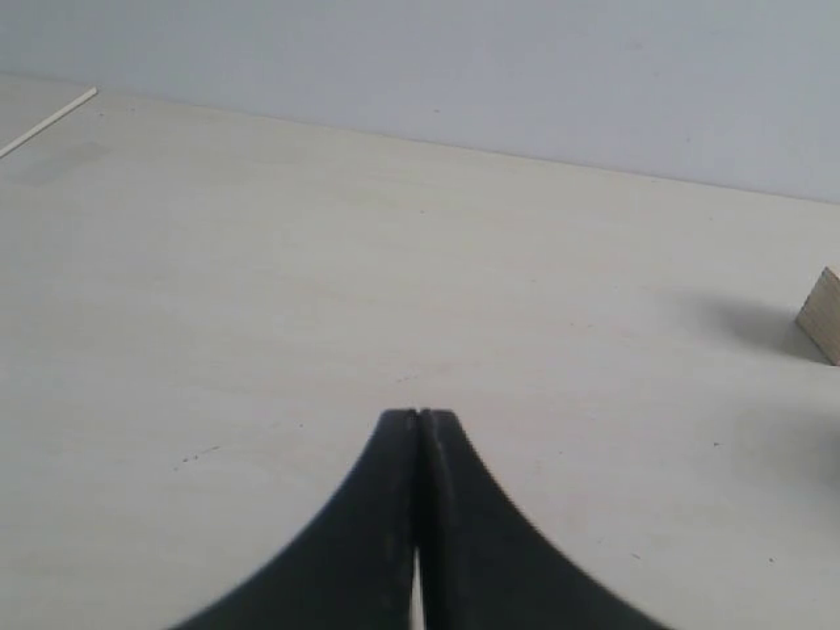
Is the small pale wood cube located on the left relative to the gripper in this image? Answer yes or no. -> no
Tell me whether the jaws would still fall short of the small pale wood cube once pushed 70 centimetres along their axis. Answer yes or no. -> no
